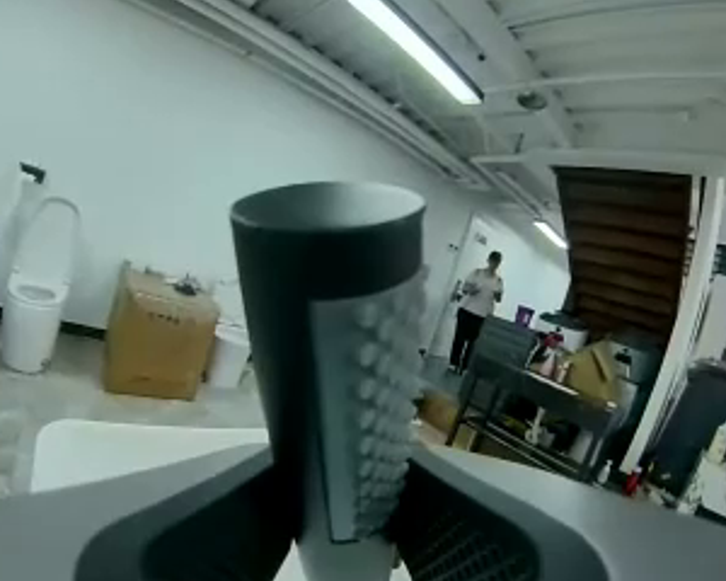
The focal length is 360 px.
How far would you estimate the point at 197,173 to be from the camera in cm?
267.0

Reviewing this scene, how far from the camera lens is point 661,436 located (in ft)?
7.29

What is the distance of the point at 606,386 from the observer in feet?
7.70

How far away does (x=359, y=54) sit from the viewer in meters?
2.85

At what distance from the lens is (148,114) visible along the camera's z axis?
2329mm

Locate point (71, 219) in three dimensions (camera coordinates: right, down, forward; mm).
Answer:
(-1962, -466, 2022)

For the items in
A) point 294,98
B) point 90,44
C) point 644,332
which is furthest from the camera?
point 644,332

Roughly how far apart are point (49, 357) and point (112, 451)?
1653 millimetres

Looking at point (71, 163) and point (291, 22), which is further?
point (291, 22)

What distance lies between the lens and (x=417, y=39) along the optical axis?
1.88 m

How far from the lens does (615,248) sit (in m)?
3.52

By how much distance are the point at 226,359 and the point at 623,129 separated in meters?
3.67

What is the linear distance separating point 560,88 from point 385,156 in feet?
6.16

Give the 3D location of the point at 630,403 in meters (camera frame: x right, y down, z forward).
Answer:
(2.274, 0.973, 2.678)

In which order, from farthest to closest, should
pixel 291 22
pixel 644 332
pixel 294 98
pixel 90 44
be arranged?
pixel 644 332
pixel 294 98
pixel 291 22
pixel 90 44

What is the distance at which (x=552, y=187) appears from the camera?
3679mm

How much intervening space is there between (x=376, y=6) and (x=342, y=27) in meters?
1.05

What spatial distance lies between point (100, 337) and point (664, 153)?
4592 millimetres

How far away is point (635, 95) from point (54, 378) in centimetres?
425.8

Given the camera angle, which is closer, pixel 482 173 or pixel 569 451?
pixel 569 451

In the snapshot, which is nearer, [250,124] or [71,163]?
[71,163]

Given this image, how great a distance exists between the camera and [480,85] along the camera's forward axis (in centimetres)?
266.1

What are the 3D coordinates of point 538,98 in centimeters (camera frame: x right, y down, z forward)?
(115.7, -124.4, 208.5)
